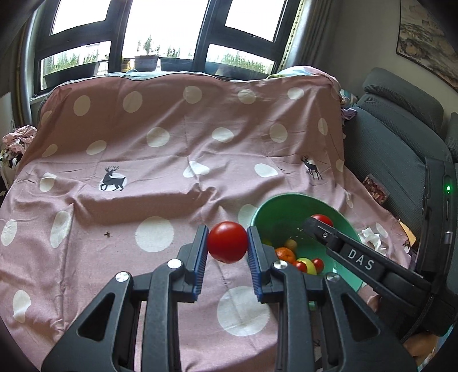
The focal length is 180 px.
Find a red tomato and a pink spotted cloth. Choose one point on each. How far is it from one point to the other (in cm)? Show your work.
Red tomato: at (228, 239), depth ≈ 10.4 cm
Pink spotted cloth: at (196, 150), depth ≈ 45.5 cm
Gap in the image plane ≈ 15.7 cm
Depth gap = 45.5 − 10.4 = 35.1 cm
Straight-line distance = √(gap in the image plane² + depth gap²) = √(15.7² + 35.1²) = 38.5 cm
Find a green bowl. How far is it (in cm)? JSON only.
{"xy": [279, 220], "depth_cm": 30.0}
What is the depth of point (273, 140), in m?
0.56
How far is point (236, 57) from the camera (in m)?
1.07
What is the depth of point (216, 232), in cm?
10.8
